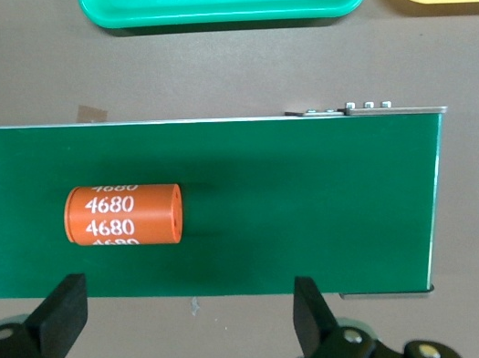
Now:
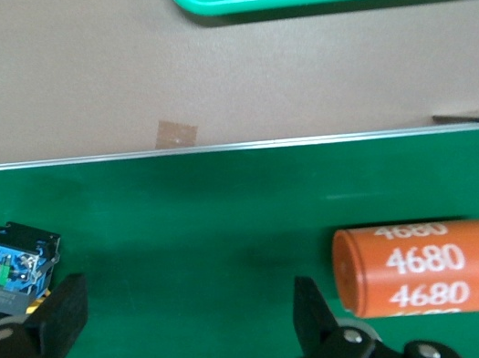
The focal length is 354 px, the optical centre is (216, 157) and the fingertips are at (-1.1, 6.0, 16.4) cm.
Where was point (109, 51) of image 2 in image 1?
[41, 50]
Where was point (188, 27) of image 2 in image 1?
[102, 36]
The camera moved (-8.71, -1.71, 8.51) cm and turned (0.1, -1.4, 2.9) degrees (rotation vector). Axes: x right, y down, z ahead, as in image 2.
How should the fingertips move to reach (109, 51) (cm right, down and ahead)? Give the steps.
In image 1: (41, 50)
Lens distortion: small
Corrected for the turn = (41, 50) rotated by (-0.1, 1.4, -2.9) degrees = (47, 61)
Shift in x = 47 - 109 = -62 px
Pixels from centre = 47 - 216 = -169 px
Depth = (focal length · move right - pixels from centre · move ahead) / shift = (354 · (-8.71) - (-169) · 8.51) / (-62) = (-3083.34 - (-1438.19)) / (-62) = -1645.15 / (-62) = 26.5 cm
Right of the camera = (x - centre x) · depth / focal length = (109 - 216) · 26.5 / 354 = -8.0 cm
Down from the camera = (y - centre y) · depth / focal length = (51 - 157) · 26.5 / 354 = -7.9 cm
From the fingertips = (right, down, depth) - fingertips = (-8.0, -7.9, 26.5) - (-1.1, 6.0, 16.4) = (-6.9, -13.9, 10.1) cm
Is that point where the fingertips would close? no
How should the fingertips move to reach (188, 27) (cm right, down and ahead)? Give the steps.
In image 1: (102, 36)
Lens distortion: small
Corrected for the turn = (102, 36) rotated by (-0.1, 1.4, -2.9) degrees = (106, 43)
Shift in x = 106 - 188 = -82 px
Pixels from centre = 106 - 216 = -110 px
Depth = (focal length · move right - pixels from centre · move ahead) / shift = (354 · (-8.71) - (-110) · 8.51) / (-82) = (-3083.34 - (-936.1)) / (-82) = -2147.24 / (-82) = 26.2 cm
Right of the camera = (x - centre x) · depth / focal length = (188 - 216) · 26.2 / 354 = -2.1 cm
Down from the camera = (y - centre y) · depth / focal length = (27 - 157) · 26.2 / 354 = -9.6 cm
From the fingertips = (right, down, depth) - fingertips = (-2.1, -9.6, 26.2) - (-1.1, 6.0, 16.4) = (-1.0, -15.6, 9.8) cm
Is that point where the fingertips would close? no
